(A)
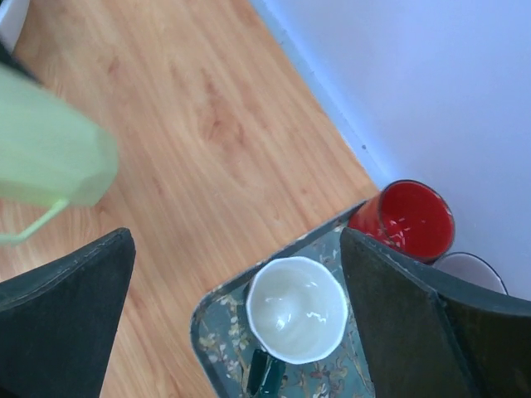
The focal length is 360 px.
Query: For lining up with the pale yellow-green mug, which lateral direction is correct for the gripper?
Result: left
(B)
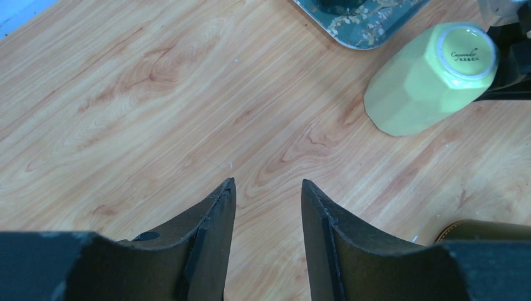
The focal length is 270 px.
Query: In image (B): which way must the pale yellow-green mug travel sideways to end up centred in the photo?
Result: left
